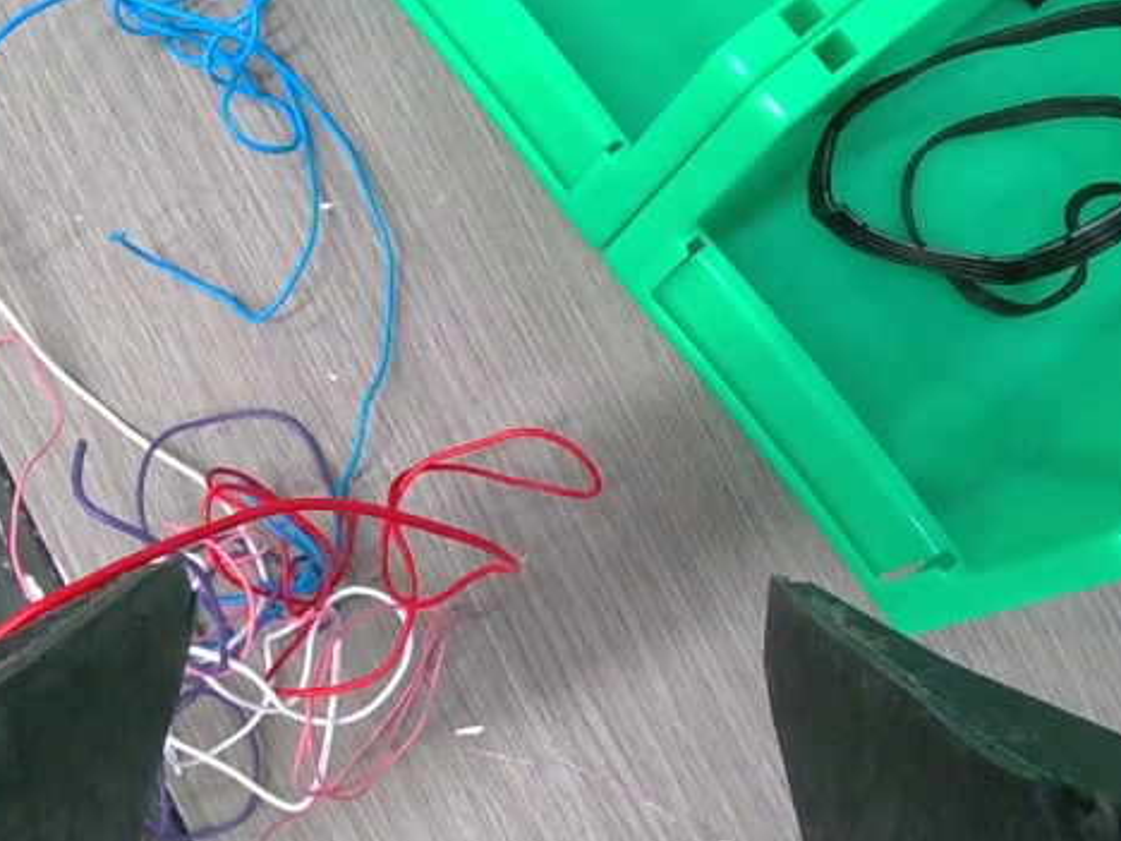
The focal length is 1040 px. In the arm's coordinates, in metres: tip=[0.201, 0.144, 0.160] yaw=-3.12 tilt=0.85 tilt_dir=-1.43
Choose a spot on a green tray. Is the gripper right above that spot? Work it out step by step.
Green tray: pixel (1012, 458)
Spot straight below the gripper: (552, 520)
Gap right in the image ≈ 0.122 m
Gap up in the image ≈ 0.018 m
Image right, in the arm's axes = (cos(yaw), sin(yaw)) = (cos(-3.12), sin(-3.12)) = (-1.000, -0.022)
Image up, in the arm's axes = (-sin(yaw), cos(yaw)) = (0.022, -1.000)
Move = gap right · image right + gap up · image up = 0.122 · (-1.000, -0.022) + 0.018 · (0.022, -1.000) = (-0.122, -0.021) m
Target = tip + move = (0.201, 0.144) + (-0.122, -0.021) = (0.079, 0.123) m
Distance to move = √((-0.122)² + (-0.021)²) = 0.124 m
Lined up (within 0.02 m)? 0.124 ≥ 0.02, so no
